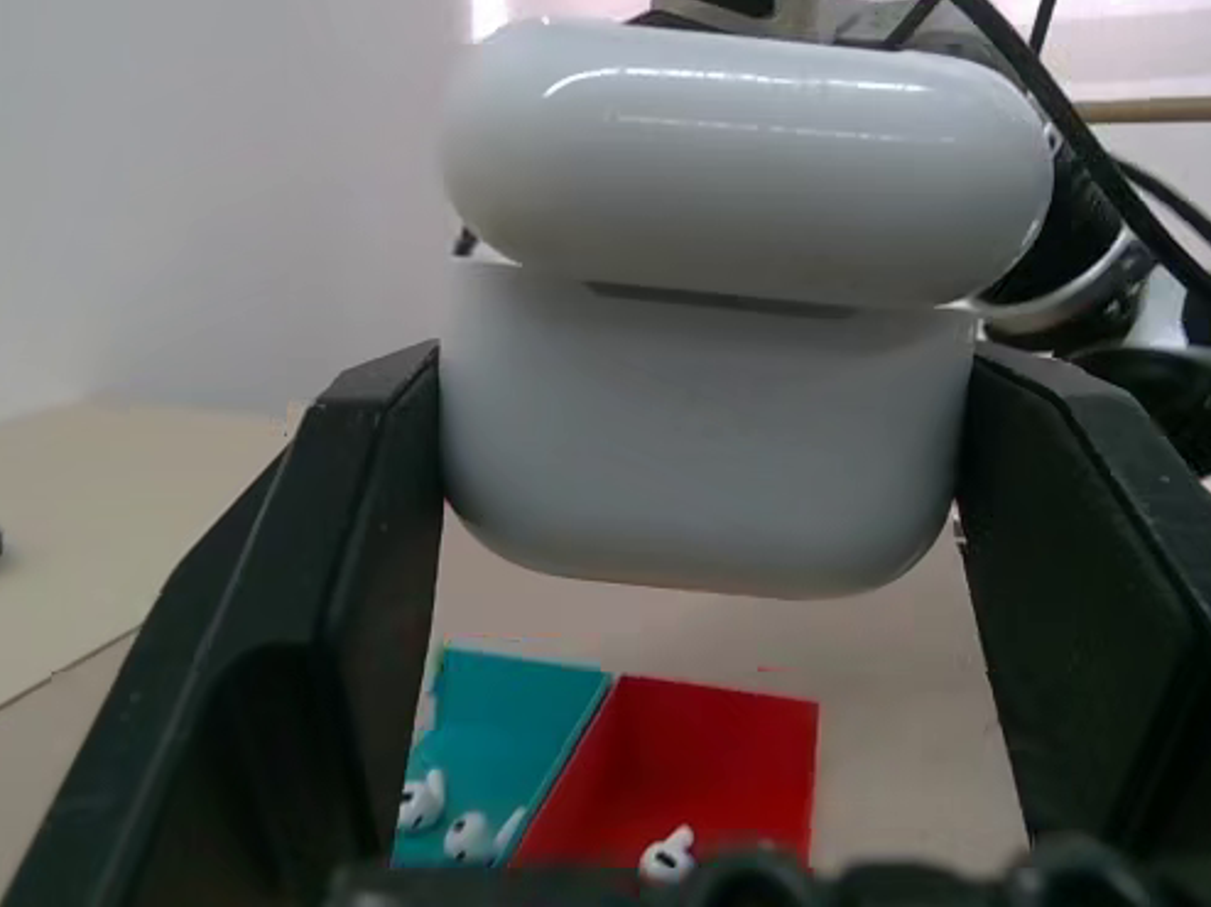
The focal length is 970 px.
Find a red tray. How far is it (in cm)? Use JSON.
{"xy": [744, 797], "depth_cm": 31.5}
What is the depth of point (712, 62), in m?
0.076
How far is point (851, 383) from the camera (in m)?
0.088
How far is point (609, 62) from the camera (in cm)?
7.6
